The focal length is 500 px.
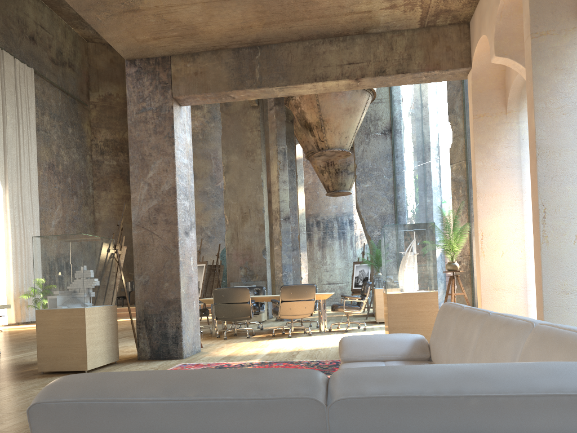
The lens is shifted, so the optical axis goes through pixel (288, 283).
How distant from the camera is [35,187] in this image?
16.9 meters

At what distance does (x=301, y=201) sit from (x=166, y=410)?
647 inches

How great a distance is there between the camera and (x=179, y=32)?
18.8ft

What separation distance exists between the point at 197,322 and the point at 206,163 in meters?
14.6

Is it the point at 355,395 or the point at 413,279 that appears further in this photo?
the point at 413,279

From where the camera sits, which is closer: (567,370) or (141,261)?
(567,370)

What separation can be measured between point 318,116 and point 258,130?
337cm

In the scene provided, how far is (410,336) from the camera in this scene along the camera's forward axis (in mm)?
3244

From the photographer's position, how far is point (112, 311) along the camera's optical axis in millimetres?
6068

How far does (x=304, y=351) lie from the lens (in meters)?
6.49

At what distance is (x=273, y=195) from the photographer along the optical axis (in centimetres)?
1240

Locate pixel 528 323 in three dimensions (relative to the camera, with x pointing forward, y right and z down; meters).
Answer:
(1.63, 0.79, 0.13)

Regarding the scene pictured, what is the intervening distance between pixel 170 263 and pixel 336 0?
11.6ft

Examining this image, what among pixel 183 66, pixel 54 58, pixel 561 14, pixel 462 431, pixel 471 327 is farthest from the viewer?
pixel 54 58

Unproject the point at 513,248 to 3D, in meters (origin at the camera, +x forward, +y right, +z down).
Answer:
(5.79, 2.62, -0.41)

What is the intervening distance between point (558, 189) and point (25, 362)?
257 inches

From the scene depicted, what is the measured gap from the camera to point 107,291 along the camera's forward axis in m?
54.0

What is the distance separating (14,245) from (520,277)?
15.1m

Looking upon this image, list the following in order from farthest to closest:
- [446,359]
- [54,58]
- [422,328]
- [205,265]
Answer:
1. [54,58]
2. [205,265]
3. [422,328]
4. [446,359]

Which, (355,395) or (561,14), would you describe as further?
(561,14)

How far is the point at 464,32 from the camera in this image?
5800 millimetres

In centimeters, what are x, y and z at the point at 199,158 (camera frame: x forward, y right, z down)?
(2022, -365, -509)

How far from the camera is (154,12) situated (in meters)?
5.30
